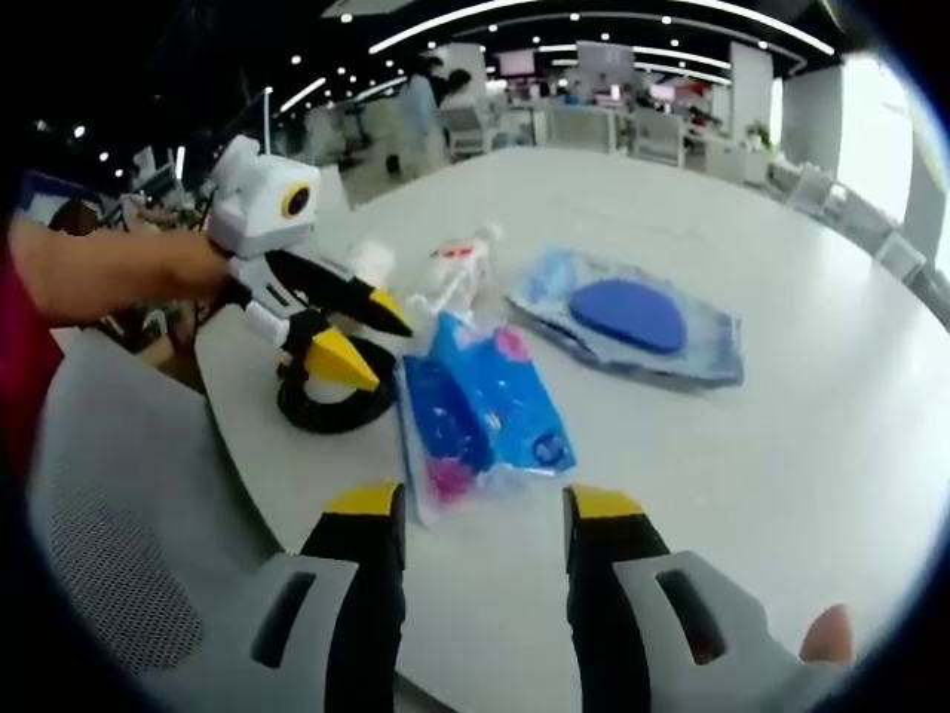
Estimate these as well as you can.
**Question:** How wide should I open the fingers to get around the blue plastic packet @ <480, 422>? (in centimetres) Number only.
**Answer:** 10.4

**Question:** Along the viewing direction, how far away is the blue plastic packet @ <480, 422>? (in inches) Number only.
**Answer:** 6.7

